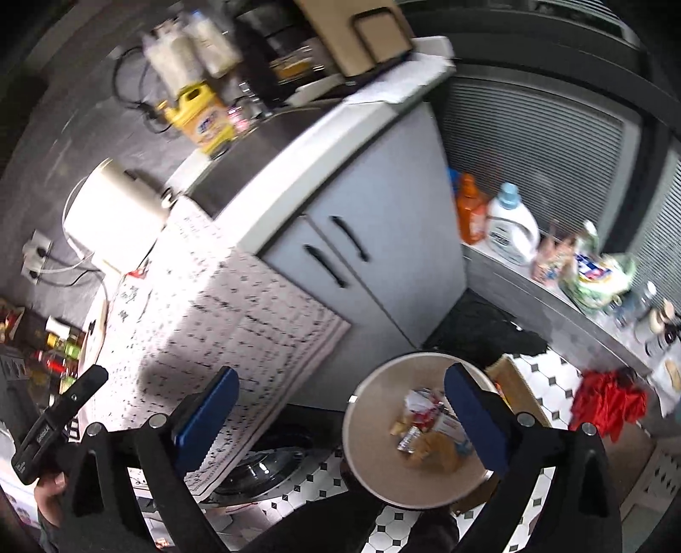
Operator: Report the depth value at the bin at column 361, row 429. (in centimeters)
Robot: Around 38.7 centimeters.
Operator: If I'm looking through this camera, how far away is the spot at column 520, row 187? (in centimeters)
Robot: Around 51.8 centimeters.
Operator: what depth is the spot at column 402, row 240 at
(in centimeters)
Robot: Looks like 53.1 centimeters.
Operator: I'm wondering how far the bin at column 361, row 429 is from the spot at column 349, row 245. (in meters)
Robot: About 0.312 meters, straight-line.
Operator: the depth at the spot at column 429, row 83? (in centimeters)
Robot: Close to 32.2 centimeters.
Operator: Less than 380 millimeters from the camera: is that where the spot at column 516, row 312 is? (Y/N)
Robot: N
